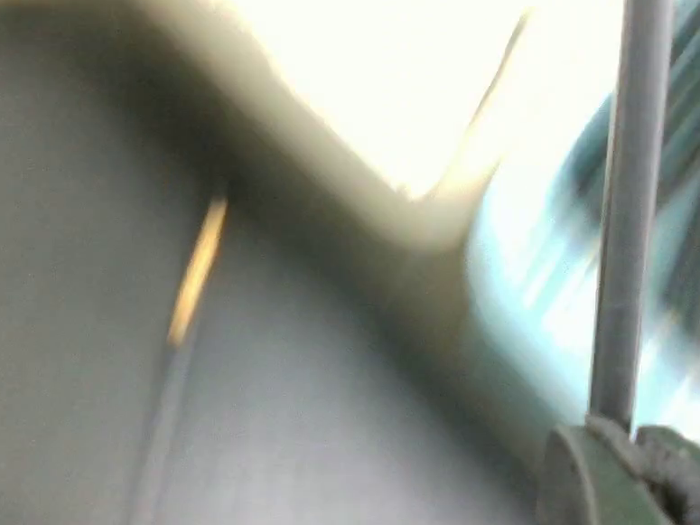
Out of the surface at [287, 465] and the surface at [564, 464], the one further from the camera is the surface at [287, 465].
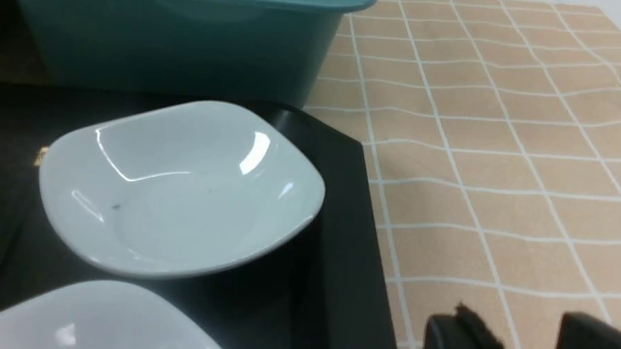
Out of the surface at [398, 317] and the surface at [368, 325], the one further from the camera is the surface at [398, 317].
